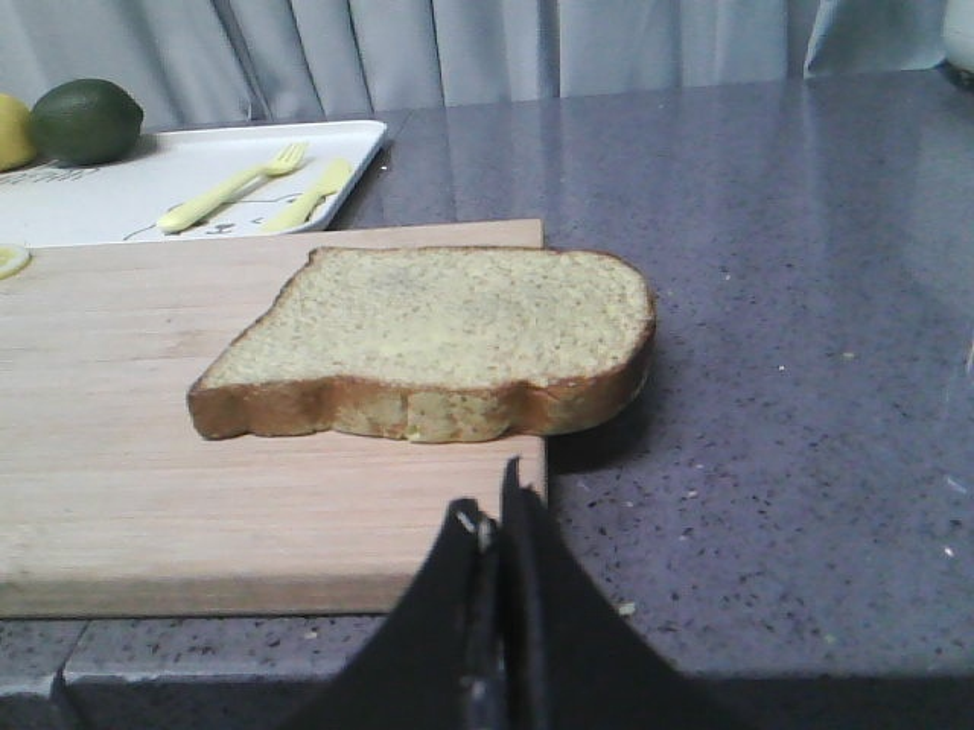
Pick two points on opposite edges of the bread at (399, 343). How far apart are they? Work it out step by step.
Actual size ≈ 14.0 cm
Edge pixels: (234, 340), (648, 348)
Size in the image = sqrt((648 - 234)^2 + (348 - 340)^2) = 414 px
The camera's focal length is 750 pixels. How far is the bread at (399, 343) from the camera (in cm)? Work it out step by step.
Depth = focal length * actual size / size in the image = 750 * 14.0 / 414 = 25.4 cm
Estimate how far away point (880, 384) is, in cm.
26.5
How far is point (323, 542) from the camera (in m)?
0.196
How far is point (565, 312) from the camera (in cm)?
26.1
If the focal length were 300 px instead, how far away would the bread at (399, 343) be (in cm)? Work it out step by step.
Depth = focal length * actual size / size in the image = 300 * 14.0 / 414 = 10.1 cm
